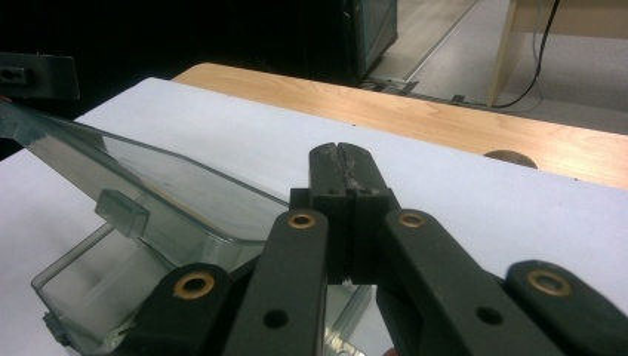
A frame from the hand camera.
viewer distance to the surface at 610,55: 63.7 in
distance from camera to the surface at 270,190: 12.0 in
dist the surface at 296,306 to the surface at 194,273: 0.9 in
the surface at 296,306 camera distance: 2.0 in
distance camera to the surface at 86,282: 8.4 in
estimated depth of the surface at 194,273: 2.4 in
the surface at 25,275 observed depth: 11.0 in
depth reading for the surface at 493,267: 8.5 in
